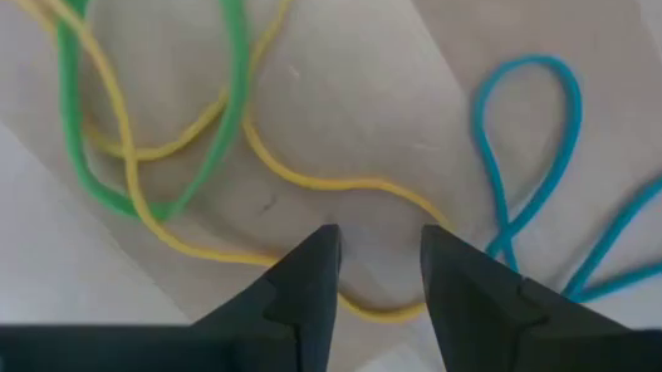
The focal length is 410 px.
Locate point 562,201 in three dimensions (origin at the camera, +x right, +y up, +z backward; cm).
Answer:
(6.0, -0.4, -10.5)

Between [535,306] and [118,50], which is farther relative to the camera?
[118,50]

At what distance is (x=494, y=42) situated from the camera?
9.3 centimetres

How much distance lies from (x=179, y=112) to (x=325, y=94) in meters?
0.033

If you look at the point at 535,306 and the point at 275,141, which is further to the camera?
the point at 275,141

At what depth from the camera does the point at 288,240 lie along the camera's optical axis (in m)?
0.101

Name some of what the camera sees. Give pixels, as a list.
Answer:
- yellow band [276,167]
- blue band [540,176]
- green band [238,49]

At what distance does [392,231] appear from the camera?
103mm

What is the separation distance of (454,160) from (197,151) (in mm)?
61

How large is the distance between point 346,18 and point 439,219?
0.053 metres

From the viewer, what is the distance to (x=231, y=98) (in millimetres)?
91

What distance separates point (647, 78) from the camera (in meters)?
0.099

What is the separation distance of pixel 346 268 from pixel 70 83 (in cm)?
7.4

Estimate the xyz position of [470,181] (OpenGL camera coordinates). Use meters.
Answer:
(0.035, 0.001, -0.101)

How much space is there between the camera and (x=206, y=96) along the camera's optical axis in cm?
9.1

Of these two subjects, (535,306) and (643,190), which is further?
(643,190)

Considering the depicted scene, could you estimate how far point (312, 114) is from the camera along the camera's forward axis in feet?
0.307

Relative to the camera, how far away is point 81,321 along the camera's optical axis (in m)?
0.101
